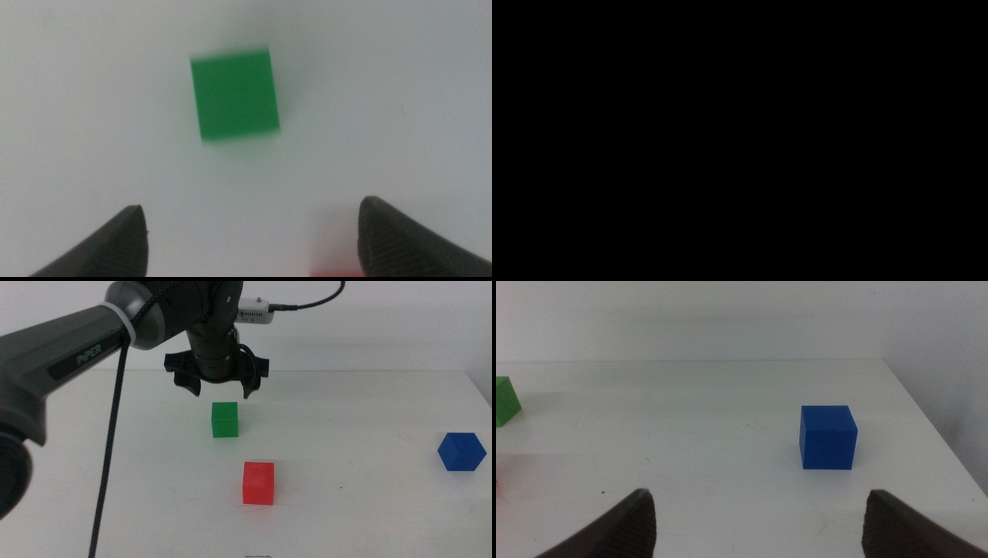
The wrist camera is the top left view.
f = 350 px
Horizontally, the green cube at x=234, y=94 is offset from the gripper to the left.
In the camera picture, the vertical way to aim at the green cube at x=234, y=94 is up.
